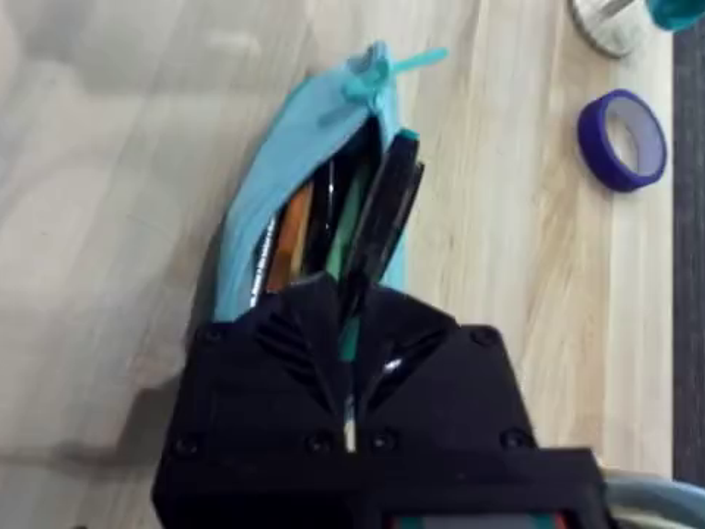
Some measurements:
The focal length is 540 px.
distant one of the spot at (676, 259), the dark pen located at (382, 221)	the spot at (676, 259)
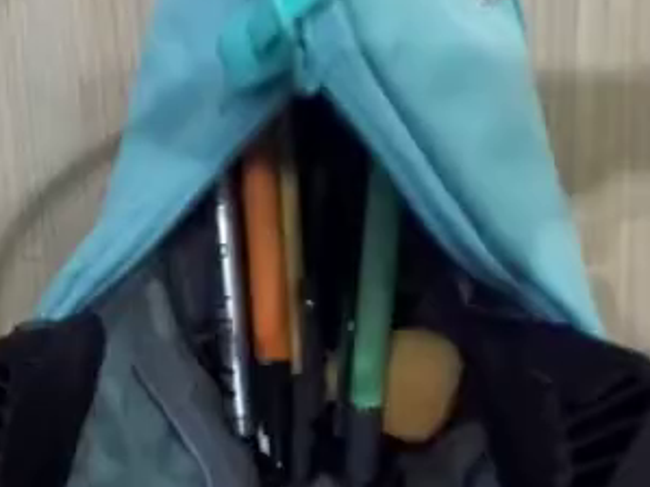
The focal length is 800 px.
distant one of the bag located at (409, 101), the spot at (620, 185)	the spot at (620, 185)
